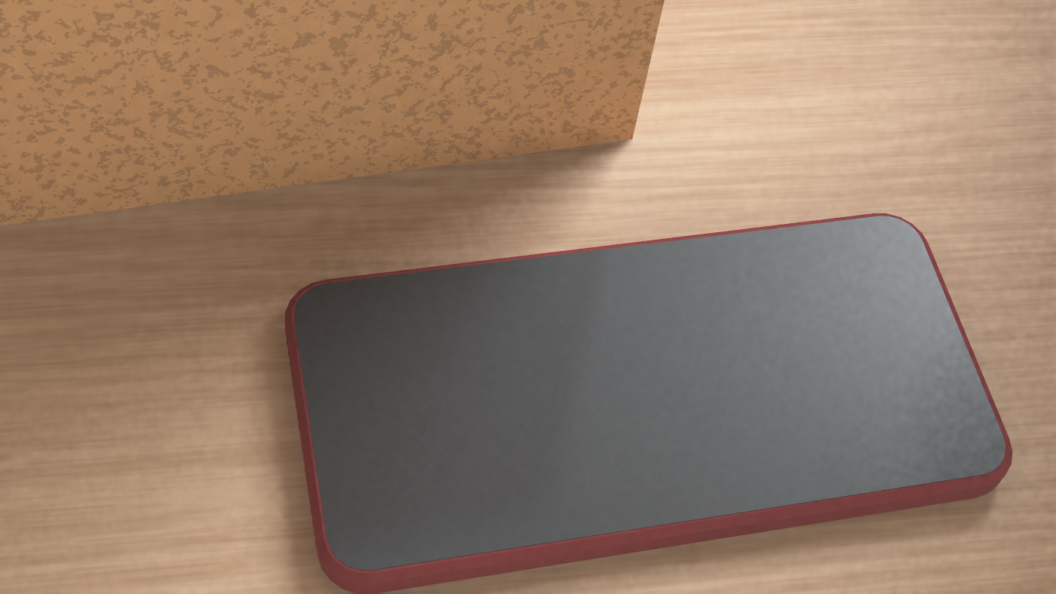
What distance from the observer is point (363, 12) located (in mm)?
300

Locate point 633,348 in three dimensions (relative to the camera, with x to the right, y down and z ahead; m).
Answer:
(0.022, 0.011, 0.316)

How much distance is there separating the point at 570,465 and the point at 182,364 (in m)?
0.082

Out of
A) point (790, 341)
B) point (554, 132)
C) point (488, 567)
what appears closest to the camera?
point (488, 567)

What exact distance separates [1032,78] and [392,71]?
0.539ft

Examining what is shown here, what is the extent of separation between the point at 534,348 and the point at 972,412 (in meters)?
0.091

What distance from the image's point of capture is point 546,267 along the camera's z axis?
32.5 cm

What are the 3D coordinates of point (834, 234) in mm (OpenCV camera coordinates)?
(67, -14, 337)

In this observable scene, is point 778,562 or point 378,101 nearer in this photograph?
point 778,562

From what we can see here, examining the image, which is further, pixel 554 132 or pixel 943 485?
pixel 554 132

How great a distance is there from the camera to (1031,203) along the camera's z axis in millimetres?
357

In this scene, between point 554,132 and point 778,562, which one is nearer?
point 778,562

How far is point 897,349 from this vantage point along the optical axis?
32.2cm

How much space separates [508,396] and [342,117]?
0.070m

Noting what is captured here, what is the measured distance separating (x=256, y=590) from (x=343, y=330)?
0.055 m

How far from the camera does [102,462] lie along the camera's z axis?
0.301 metres

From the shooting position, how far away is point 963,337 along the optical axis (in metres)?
0.325

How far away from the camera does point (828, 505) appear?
0.301 metres

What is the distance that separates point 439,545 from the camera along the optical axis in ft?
0.947

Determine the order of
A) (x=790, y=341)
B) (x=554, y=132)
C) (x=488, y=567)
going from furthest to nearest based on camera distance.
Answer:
1. (x=554, y=132)
2. (x=790, y=341)
3. (x=488, y=567)

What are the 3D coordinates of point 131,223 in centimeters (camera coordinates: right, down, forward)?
(-8.5, -1.6, 33.2)

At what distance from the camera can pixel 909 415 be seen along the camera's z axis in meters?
0.313

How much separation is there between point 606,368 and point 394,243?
2.23 inches
